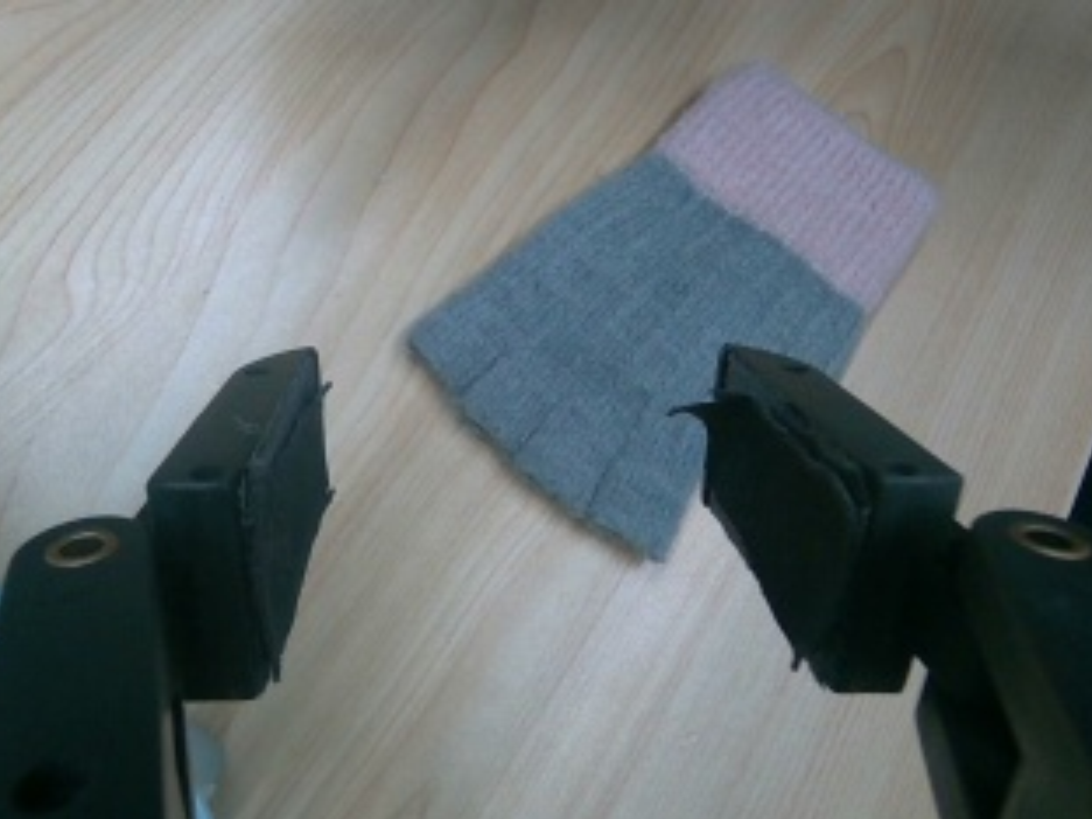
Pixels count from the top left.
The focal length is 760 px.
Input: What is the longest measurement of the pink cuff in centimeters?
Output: 8.7 centimeters
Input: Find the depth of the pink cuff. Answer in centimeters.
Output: 25.6 centimeters
